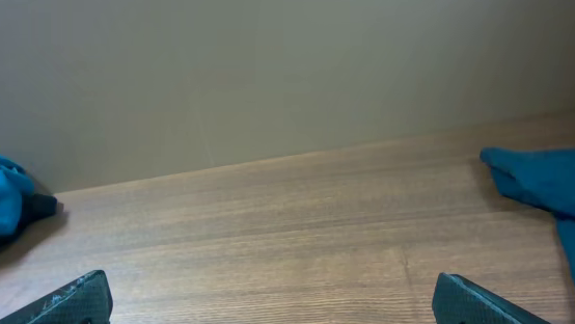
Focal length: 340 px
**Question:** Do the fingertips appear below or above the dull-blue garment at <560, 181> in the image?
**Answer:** below

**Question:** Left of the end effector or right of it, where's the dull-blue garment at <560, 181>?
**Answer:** right

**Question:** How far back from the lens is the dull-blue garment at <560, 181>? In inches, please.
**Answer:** approx. 13.3 in

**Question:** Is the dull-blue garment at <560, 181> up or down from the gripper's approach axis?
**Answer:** down

